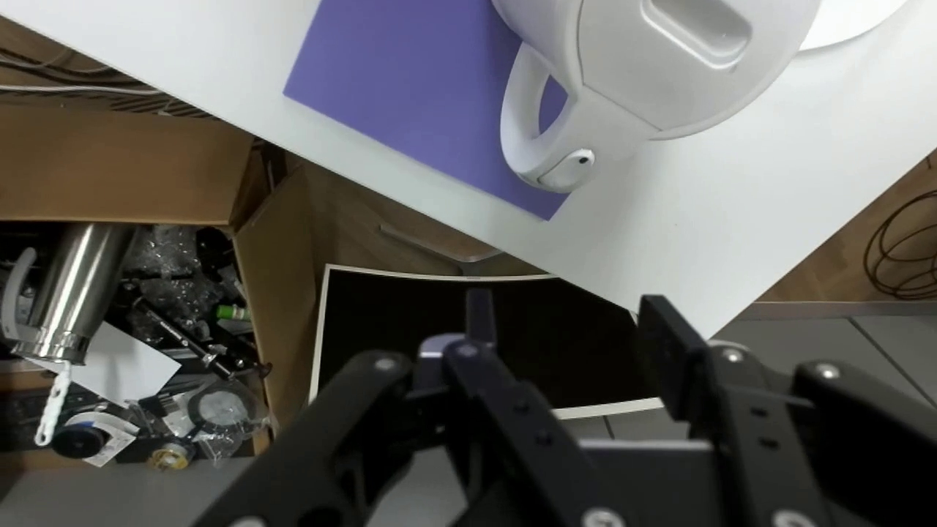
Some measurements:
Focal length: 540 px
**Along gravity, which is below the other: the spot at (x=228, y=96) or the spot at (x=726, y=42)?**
The spot at (x=228, y=96)

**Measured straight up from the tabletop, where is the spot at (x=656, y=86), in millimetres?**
185 millimetres

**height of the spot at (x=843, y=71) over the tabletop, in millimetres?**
0 millimetres

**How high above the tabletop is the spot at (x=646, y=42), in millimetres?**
186 millimetres

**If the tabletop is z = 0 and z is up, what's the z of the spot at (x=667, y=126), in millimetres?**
182 millimetres

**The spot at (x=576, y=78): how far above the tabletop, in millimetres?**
181 millimetres

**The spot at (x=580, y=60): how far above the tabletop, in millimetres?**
181 millimetres

